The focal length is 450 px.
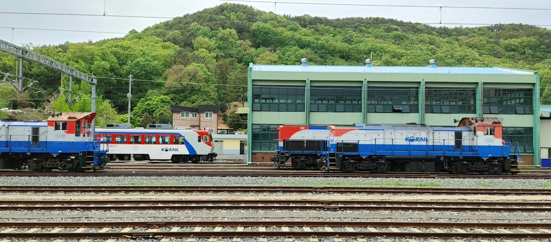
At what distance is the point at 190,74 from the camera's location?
252 feet

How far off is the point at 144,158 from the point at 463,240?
97.0 feet

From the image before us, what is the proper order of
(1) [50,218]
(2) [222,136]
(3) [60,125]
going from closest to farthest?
(1) [50,218] → (3) [60,125] → (2) [222,136]

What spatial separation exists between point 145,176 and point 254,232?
45.6 feet

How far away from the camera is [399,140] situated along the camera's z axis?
25.5 metres

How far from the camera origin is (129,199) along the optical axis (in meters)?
13.9

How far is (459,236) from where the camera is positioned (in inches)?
370

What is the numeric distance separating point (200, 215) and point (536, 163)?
109 ft

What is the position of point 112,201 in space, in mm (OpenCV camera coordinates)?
(-4802, 2373, 13180)

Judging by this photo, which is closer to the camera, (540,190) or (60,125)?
(540,190)

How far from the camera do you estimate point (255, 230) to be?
9961 millimetres

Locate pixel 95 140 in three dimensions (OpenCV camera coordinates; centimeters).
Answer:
(-1013, 110, 2517)

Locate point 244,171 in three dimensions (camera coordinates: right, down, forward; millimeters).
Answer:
(-1798, 2964, 26359)

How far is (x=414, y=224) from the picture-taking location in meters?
10.3

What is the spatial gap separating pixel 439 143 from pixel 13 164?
23406 mm

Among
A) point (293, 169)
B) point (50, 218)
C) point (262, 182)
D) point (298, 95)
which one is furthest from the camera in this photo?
point (298, 95)

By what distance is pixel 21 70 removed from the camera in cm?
2573

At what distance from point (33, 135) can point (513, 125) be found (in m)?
33.9

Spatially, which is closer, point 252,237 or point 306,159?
point 252,237

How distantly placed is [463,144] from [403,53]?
5554 cm

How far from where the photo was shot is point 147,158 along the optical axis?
35094mm

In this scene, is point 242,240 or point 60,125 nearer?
point 242,240

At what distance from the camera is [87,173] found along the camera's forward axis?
22.9 metres
